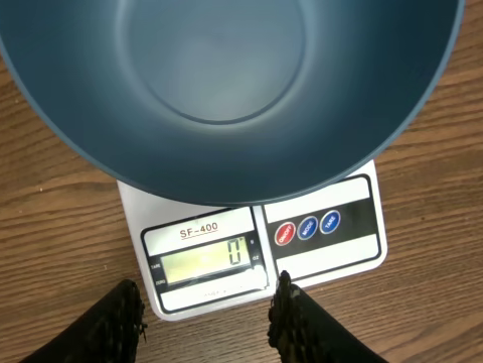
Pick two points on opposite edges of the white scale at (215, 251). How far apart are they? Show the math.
Actual size ≈ 15.2 cm
Edge pixels: (136, 252), (381, 215)
Apparent size = √((381 - 136)² + (252 - 215)²) = 248 px
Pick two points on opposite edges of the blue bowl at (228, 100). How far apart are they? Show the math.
Actual size ≈ 13.5 cm
Edge pixels: (30, 102), (424, 102)
Apparent size = 424 - 30 = 394 px
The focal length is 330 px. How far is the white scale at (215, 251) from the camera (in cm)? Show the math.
Depth = focal length · actual size / apparent size = 330 · 15.2 / 248 = 20.2 cm
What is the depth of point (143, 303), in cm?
21.4
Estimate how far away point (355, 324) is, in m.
0.221
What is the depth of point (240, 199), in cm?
11.5
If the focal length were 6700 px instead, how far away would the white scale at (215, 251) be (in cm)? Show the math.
Depth = focal length · actual size / apparent size = 6700 · 15.2 / 248 = 410.6 cm
